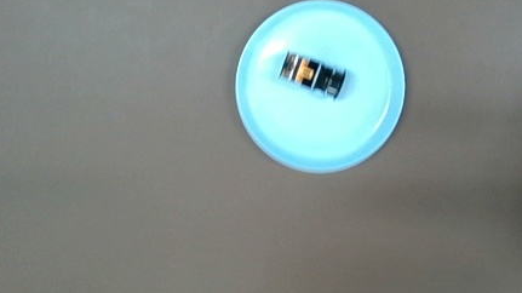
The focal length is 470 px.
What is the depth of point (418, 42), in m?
0.521
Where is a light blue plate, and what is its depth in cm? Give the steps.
Position in the image: (314, 131)
Edge pixels: (320, 0), (320, 171)
Apparent size = 171 - 0 = 171 px
Physical size ≈ 18.6 cm
Depth = focal length · physical size / apparent size = 470 · 18.6 / 171 = 51.1 cm
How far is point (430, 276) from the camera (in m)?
0.579
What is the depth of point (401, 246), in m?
0.571
